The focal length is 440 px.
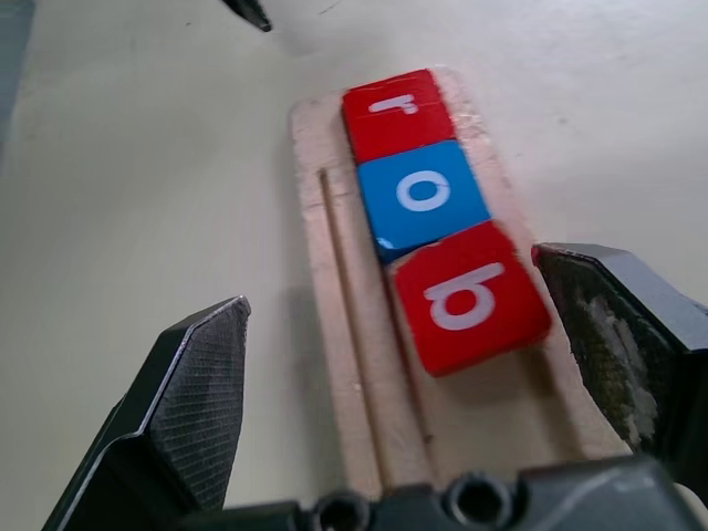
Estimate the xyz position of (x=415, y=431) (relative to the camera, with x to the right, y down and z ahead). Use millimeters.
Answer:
(16, 38, 101)

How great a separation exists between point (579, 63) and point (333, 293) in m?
0.122

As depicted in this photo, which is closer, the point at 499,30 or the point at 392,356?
the point at 392,356

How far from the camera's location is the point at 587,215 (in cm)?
12.8

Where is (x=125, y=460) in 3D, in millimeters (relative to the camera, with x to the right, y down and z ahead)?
(-30, 27, 59)

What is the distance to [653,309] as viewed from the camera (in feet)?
0.210

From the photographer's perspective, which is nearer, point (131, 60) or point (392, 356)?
point (392, 356)

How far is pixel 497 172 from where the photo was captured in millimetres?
127

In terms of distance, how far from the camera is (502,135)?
14.0 cm

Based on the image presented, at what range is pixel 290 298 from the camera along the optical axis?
0.122m

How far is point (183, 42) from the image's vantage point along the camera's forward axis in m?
0.176

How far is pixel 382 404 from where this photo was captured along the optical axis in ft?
0.341

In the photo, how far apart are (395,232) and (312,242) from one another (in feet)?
0.078

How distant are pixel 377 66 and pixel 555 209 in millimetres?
82

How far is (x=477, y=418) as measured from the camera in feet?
0.330

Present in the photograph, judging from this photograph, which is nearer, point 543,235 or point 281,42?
point 543,235

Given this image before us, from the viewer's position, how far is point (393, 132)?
0.437 feet

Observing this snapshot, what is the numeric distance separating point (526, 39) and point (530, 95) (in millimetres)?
28

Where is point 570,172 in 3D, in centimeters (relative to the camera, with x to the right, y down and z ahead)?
(6.9, -2.9, 13.4)

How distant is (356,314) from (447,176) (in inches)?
1.87

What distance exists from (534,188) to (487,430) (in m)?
0.074
